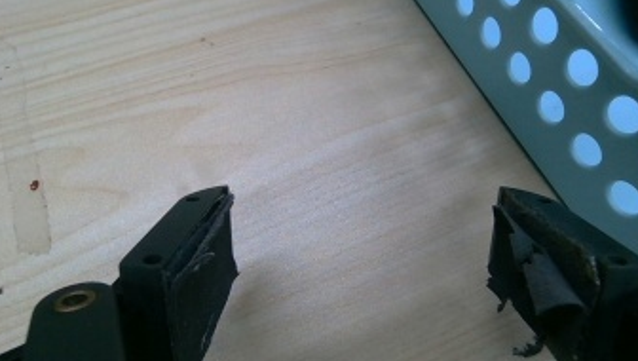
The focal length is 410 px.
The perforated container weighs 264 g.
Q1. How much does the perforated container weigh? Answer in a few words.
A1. 264 g

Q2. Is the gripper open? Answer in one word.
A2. Yes

Q3. what is distance of the light-blue perforated basket located at 593,109 to the camera
A3. 0.100 m or so.

Q4. What's the camera depth reading for the point at 173,230?
A4. I'd estimate 0.075 m.

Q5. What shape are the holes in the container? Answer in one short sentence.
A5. The holes are round.

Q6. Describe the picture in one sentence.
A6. Two dark gripper jaws, with worn and torn padding, are open above a light wooden surface, with part of a bluish-grey container with holes at the upper right.

Q7. Depth-wise, which is further back, the point at 471,76 or the point at 114,354?
A7. The point at 471,76 is further away.

